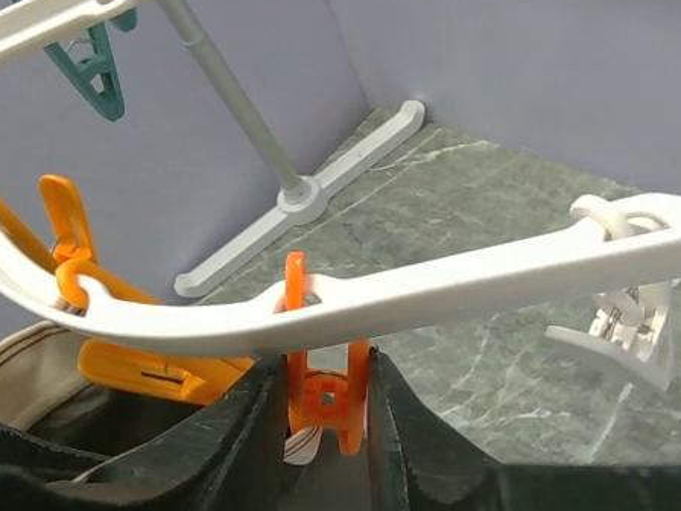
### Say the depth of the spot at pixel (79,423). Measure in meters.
0.181m

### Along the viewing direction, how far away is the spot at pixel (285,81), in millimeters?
741mm

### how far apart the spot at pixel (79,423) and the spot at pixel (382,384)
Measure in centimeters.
11.2cm

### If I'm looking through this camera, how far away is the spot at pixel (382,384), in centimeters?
11.7cm

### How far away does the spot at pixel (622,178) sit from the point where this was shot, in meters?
0.586m

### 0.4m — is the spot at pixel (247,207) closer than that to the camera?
No

